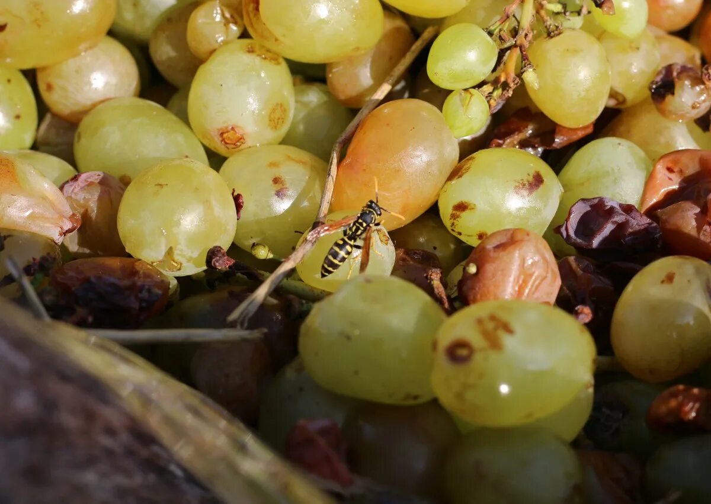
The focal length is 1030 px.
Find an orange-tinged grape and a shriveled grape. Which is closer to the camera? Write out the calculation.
Orange-tinged grape: at (397, 160), depth ≈ 17.4 cm
Shriveled grape: at (372, 341), depth ≈ 14.3 cm
Comparison: 14.3 < 17.4
Answer: shriveled grape
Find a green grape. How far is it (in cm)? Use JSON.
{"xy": [511, 362], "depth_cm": 13.6}
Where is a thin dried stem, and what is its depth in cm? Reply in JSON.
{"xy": [329, 186], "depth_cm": 17.9}
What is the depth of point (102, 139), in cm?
18.9
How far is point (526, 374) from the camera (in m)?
0.136
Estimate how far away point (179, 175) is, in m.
0.171
